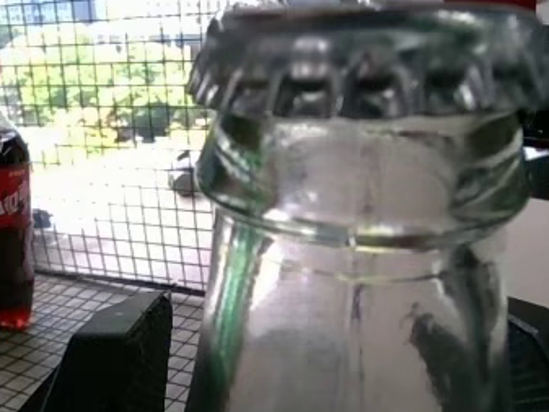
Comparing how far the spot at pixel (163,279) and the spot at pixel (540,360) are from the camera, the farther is the spot at pixel (163,279).
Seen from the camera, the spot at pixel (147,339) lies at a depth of 7.9 cm.
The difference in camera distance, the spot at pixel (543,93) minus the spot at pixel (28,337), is -29.8 cm.
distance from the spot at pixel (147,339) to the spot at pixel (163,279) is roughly 36.6 cm
